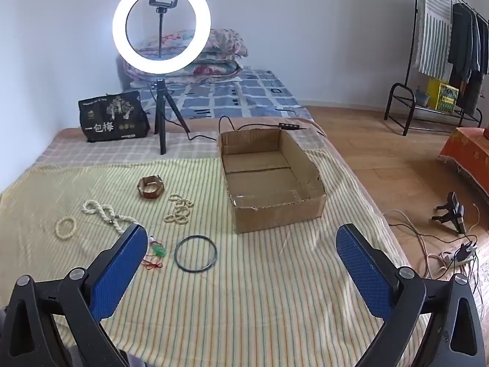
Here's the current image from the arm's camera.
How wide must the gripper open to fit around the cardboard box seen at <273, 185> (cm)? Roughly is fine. About 19 centimeters, judging by the image.
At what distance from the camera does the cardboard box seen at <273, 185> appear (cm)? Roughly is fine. About 46 centimeters from the camera.
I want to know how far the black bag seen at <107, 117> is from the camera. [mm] It's about 608 millimeters away.
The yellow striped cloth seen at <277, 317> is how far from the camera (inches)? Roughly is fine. Depth: 10 inches.
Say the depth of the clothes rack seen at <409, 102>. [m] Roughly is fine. Close to 1.46 meters.
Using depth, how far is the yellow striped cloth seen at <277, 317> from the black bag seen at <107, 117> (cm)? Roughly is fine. ~69 centimeters
